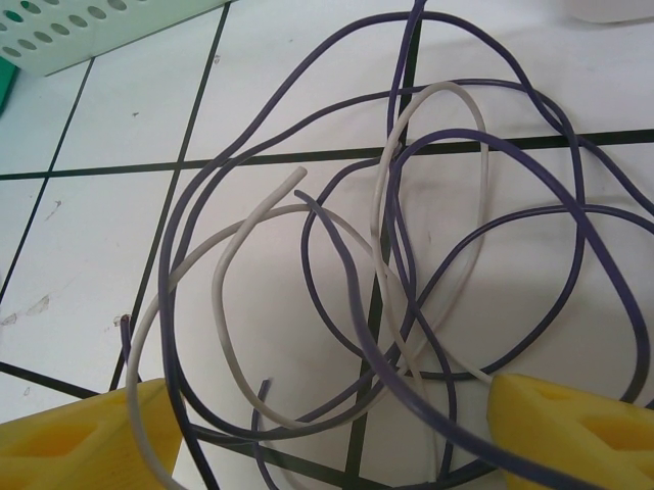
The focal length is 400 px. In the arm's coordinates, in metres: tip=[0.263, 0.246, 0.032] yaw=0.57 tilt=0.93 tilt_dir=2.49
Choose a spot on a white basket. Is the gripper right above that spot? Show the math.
White basket: pixel (48, 36)
Where the gripper would land: (368, 400)
Gap right in the picture: about -0.165 m
Gap up in the picture: about 0.193 m
Picture right, in the arm's axes = (cos(yaw), sin(yaw)) = (cos(0.57), sin(0.57)) = (0.842, 0.540)
Picture up, in the arm's axes = (-sin(yaw), cos(yaw)) = (-0.540, 0.842)
Move = gap right * picture right + gap up * picture up = -0.165 * (0.842, 0.540) + 0.193 * (-0.540, 0.842) = (-0.243, 0.073) m
New position = tip + move = (0.263, 0.246) + (-0.243, 0.073) = (0.020, 0.319) m
Distance to move = sqrt((-0.243)^2 + 0.073^2) = 0.254 m
Lined up (within 0.02 m)? 0.254 >= 0.02, so no
